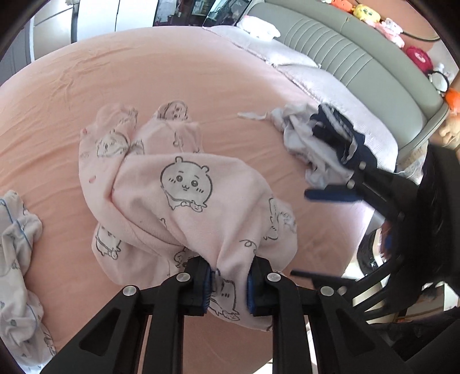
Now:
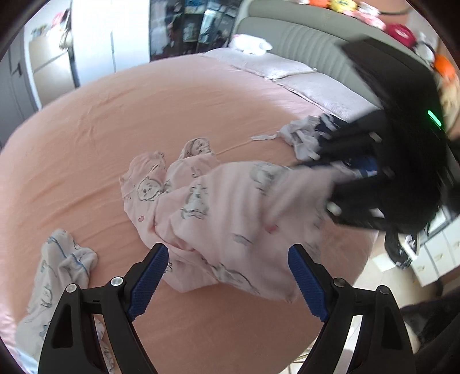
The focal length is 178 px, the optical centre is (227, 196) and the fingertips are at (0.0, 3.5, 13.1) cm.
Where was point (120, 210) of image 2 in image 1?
[76, 172]
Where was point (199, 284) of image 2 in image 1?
[146, 282]
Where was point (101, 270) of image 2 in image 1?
[46, 242]
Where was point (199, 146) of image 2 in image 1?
[175, 110]
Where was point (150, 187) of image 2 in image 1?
[113, 141]
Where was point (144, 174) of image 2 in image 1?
[111, 127]
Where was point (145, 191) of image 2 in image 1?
[106, 147]
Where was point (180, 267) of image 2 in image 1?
[129, 256]
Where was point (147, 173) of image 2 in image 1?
[114, 126]
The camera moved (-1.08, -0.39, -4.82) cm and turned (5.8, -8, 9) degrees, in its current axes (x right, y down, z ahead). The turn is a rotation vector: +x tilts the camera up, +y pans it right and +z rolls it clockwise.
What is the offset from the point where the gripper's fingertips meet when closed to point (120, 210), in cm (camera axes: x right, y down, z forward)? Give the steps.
Match in image 1: (76, 172)
Lens distortion: too large to triangulate
Depth by eye ≈ 25.9 cm
Right of the camera ≈ -17.9 cm
Down from the camera ≈ 2.3 cm
Offset = (right, down, depth) - fingertips = (-17.9, 2.3, 25.9) - (0.0, 3.5, 13.1) = (-17.9, -1.2, 12.8) cm
Between the fingers? no
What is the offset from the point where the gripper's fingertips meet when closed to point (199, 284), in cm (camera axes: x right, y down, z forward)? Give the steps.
Match in image 1: (146, 282)
Lens distortion: too large to triangulate
Depth by eye ≈ 19.7 cm
Right of the camera ≈ -3.4 cm
Down from the camera ≈ 10.7 cm
Offset = (right, down, depth) - fingertips = (-3.4, 10.7, 19.7) - (0.0, 3.5, 13.1) = (-3.4, 7.2, 6.6) cm
Between the fingers? no
